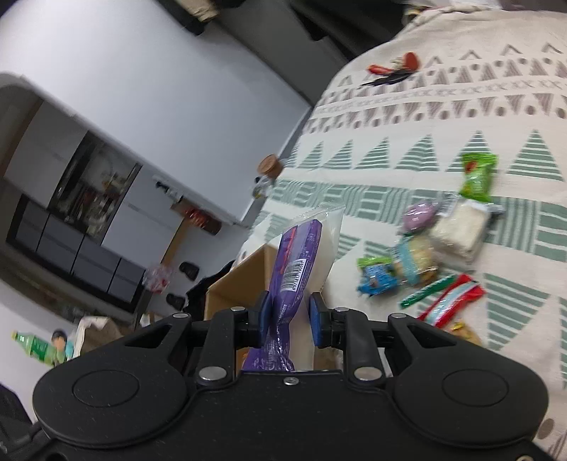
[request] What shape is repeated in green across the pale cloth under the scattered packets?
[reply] Triangles
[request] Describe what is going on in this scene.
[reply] A black gripper is holding a purple and clear plastic package near an open brown box. Several small, colourful packets are scattered on a pale patterned surface. The room looks tilted, with cabinets and a large white panel on the left.
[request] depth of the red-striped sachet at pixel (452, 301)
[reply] 19.9 cm
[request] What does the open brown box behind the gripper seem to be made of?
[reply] It seems to be made of cardboard.
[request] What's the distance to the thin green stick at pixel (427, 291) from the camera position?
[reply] 23.6 cm
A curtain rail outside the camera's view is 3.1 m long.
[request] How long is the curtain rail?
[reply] 3.1 m
